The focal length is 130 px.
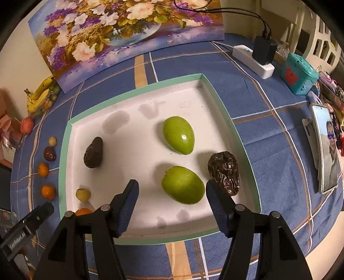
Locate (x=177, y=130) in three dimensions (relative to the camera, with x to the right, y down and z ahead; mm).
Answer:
(7, -21, 157)

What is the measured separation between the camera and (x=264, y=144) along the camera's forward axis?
0.544 feet

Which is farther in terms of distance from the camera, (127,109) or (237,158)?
(127,109)

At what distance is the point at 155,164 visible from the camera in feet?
0.593

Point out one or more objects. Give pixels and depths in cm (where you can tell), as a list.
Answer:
- wrinkled date [225,173]: 13.3 cm
- phone [326,148]
- flower painting [120,36]
- teal box [298,74]
- dark fruit [93,152]: 17.2 cm
- green fruit [182,184]: 13.1 cm

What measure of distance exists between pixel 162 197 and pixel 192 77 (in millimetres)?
196

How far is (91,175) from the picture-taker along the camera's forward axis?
0.191 m

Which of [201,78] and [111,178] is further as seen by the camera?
[201,78]

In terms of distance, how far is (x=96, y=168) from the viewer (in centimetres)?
19.4

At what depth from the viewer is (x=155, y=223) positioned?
0.151 m

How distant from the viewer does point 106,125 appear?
224mm

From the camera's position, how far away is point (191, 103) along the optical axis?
0.211 meters

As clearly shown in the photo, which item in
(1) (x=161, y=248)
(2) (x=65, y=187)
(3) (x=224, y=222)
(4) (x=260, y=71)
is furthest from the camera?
(4) (x=260, y=71)

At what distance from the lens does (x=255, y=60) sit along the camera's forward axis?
20.8cm

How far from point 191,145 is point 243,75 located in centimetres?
21.0

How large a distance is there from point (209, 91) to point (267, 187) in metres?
0.174

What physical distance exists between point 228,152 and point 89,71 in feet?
1.451

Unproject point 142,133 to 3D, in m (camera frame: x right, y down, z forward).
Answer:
(-0.045, -0.022, 0.203)
